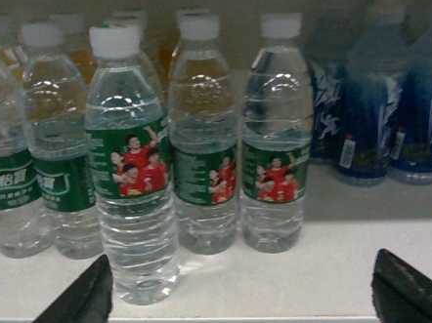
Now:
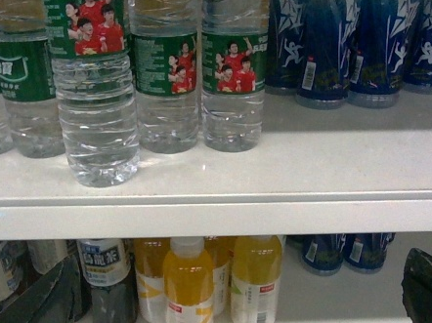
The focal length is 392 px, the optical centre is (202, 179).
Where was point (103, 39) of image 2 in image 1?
[147, 180]
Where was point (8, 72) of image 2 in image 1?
[50, 186]
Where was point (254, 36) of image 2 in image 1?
[297, 149]
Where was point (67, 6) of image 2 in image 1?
[113, 154]
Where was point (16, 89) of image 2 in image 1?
[57, 201]
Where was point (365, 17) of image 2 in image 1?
[407, 95]
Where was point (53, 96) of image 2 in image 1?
[93, 205]
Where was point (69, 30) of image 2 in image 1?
[115, 175]
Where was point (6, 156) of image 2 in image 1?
[46, 255]
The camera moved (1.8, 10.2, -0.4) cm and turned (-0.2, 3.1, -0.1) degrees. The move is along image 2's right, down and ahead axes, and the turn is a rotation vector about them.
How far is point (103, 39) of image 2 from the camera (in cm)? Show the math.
Same point in image 1: (147, 180)
Lens distortion: small
Without the rotation = (147, 180) rotated by (0.2, -3.1, 0.1) degrees = (125, 179)
Shift in y = 179 - 39 = 140 px
Pixels from centre = 179 - 179 = 0 px
Depth = (focal length * move down - pixels from centre * move ahead) / shift = (392 * 10.2 - 0 * (-0.4)) / 140 = (3998.4 - 0) / 140 = 3998.4 / 140 = 28.6 cm
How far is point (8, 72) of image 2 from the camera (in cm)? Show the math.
Same point in image 1: (50, 186)
Lens distortion: small
Without the rotation = (50, 186) rotated by (0.2, -3.1, 0.1) degrees = (25, 184)
Shift in y = 184 - 72 = 112 px
Pixels from centre = 184 - 179 = 5 px
Depth = (focal length * move down - pixels from centre * move ahead) / shift = (392 * 10.2 - 5 * (-0.4)) / 112 = (3998.4 - (-2)) / 112 = 4000.4 / 112 = 35.7 cm
